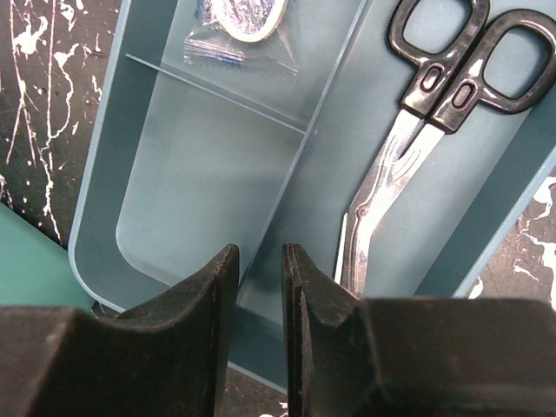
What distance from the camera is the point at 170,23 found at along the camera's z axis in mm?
139

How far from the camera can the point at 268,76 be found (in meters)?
0.141

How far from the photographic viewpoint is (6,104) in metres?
0.170

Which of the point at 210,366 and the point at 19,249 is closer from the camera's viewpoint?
the point at 210,366

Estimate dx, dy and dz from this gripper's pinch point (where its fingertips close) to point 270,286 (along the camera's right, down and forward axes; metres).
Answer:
(0.004, 0.020, 0.018)

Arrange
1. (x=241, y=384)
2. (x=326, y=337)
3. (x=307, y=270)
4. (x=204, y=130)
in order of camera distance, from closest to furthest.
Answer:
(x=326, y=337) < (x=307, y=270) < (x=204, y=130) < (x=241, y=384)

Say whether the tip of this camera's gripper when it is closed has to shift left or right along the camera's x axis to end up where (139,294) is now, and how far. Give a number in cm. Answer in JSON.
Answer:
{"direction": "left", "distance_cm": 6.1}

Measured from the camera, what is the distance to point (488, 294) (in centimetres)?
15.1

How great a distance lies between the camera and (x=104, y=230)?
165 millimetres

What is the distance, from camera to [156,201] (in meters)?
0.166

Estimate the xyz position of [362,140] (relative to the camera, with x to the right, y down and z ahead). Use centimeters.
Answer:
(3.5, -3.0, 14.1)

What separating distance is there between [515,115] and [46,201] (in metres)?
0.223

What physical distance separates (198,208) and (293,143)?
55mm

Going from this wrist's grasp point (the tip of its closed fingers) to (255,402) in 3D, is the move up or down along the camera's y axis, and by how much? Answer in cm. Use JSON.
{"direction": "down", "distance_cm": 9.1}

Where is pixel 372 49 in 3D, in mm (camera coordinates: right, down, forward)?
(36, -63, 132)

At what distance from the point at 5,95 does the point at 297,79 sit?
0.482 ft

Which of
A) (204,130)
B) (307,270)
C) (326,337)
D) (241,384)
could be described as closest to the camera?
(326,337)

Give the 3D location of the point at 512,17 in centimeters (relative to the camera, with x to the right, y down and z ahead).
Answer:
(8.1, -6.7, 11.7)

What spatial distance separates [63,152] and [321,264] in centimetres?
14.0

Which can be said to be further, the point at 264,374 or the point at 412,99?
the point at 264,374

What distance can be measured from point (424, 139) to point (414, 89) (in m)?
0.020

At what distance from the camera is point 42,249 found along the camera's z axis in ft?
0.569

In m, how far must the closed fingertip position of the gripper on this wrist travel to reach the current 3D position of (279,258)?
0.017

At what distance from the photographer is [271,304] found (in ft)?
0.560

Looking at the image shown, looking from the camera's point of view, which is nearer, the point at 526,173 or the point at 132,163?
the point at 526,173

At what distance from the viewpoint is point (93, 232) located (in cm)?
15.8
